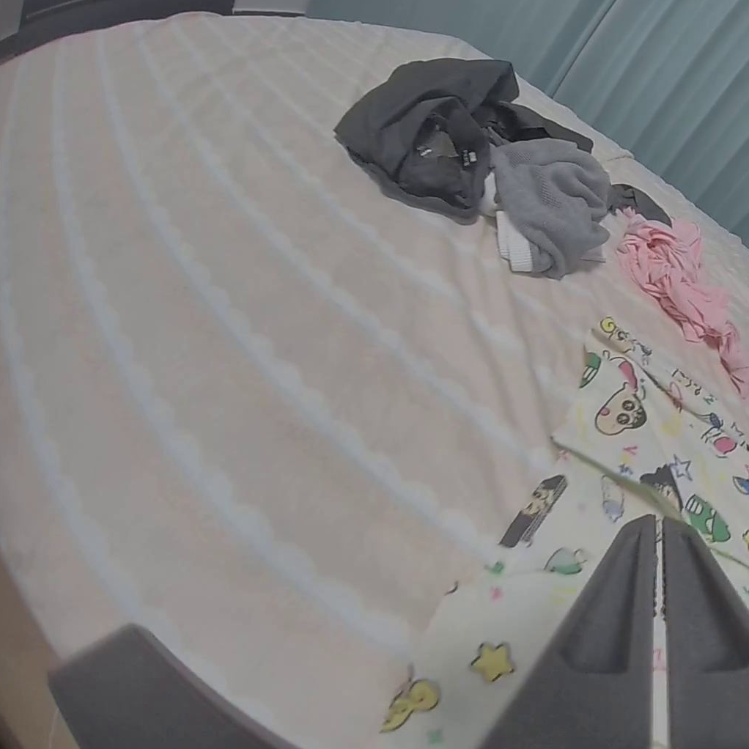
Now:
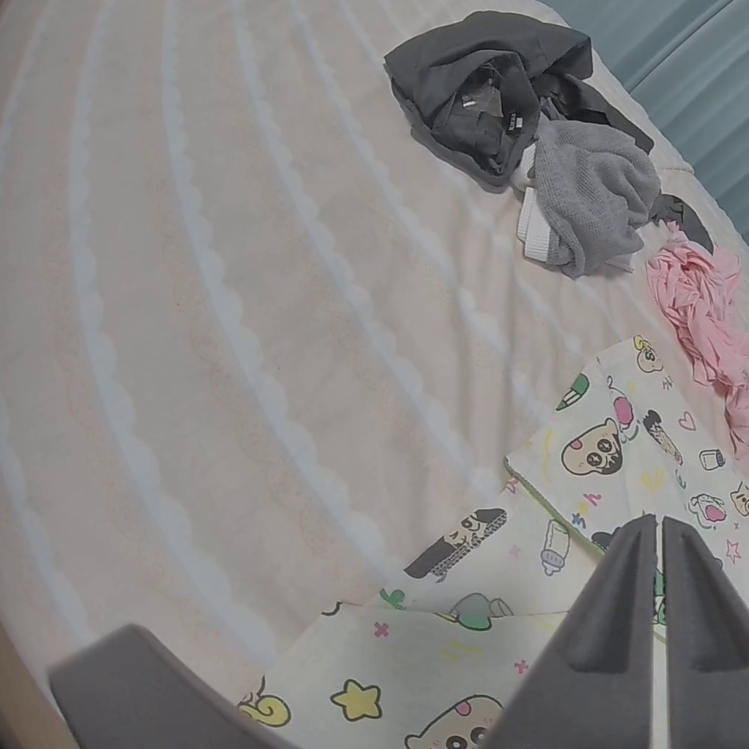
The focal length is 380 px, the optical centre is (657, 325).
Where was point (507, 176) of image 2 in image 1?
[475, 206]
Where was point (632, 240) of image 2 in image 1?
[599, 233]
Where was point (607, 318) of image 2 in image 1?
[597, 305]
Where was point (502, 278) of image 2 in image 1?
[501, 293]
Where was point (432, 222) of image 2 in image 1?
[428, 263]
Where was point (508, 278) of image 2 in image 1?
[506, 293]
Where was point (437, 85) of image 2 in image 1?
[393, 143]
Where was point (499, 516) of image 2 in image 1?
[561, 481]
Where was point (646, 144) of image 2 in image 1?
[586, 145]
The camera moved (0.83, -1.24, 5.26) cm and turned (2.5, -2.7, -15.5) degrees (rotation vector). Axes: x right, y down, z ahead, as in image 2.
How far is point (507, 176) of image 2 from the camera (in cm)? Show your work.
In image 1: (475, 206)
Lens distortion: too large to triangulate
Depth ≈ 37.0 cm
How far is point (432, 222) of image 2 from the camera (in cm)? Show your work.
In image 1: (428, 263)
Lens distortion: too large to triangulate
Depth ≈ 28.4 cm
